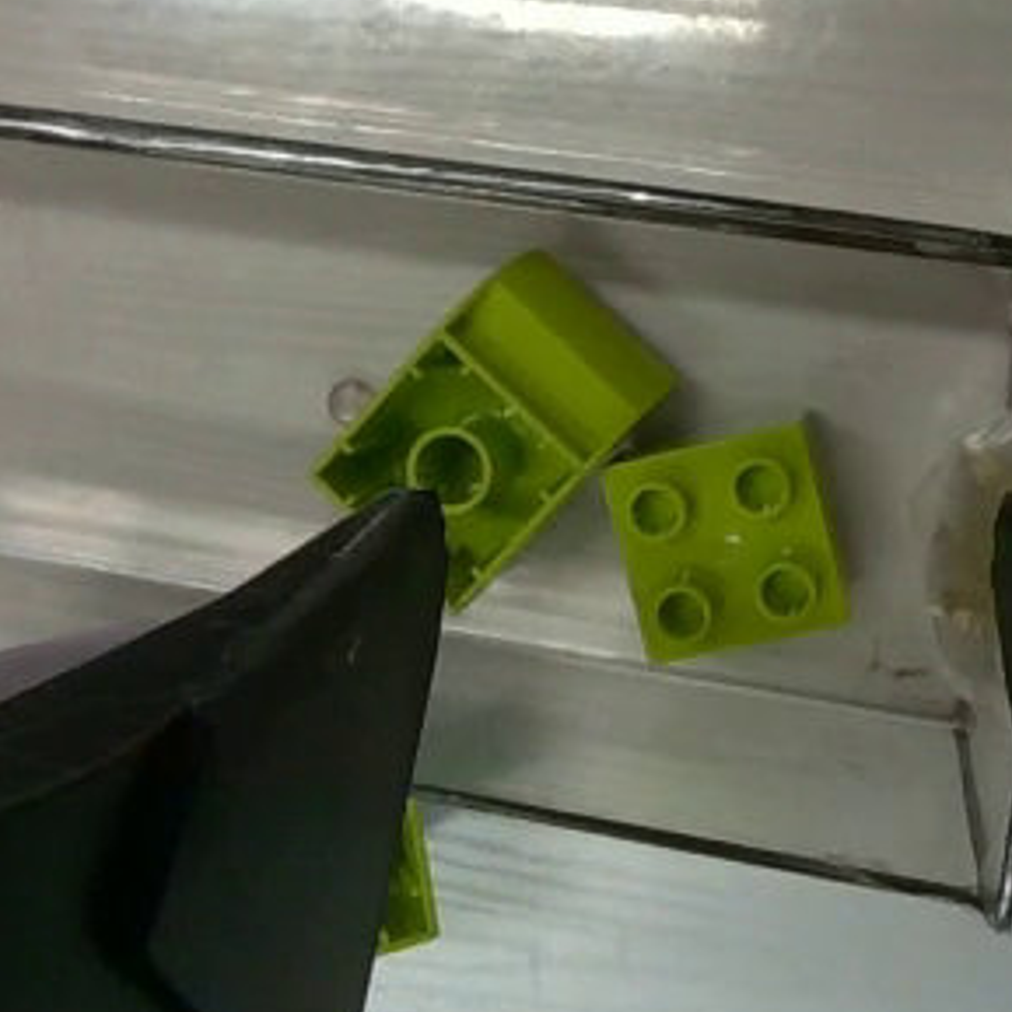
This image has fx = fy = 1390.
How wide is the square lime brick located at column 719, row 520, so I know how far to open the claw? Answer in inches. 1.2 in
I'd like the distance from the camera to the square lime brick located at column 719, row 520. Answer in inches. 8.2 in
